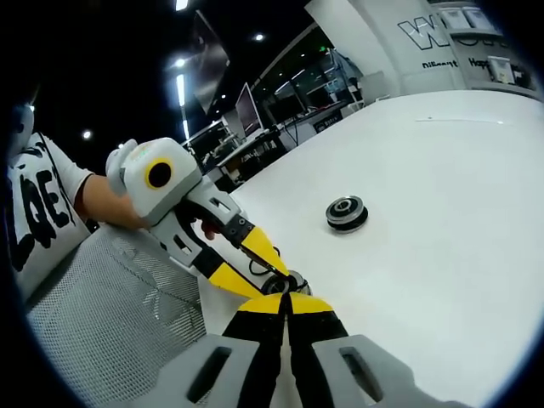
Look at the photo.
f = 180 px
(1) Tell me how far into the scene the wheel seen at <279, 286> sits, measured from the camera. Answer in centimetres.
Solution: 13.5
(2) Tell me how far into the scene the spot at <195, 228> sits, measured from the camera. Answer in centimetres.
Solution: 48.3
(3) Tell me how far into the scene the spot at <414, 167> sits, measured from the camera. Answer in centimetres.
Solution: 18.9
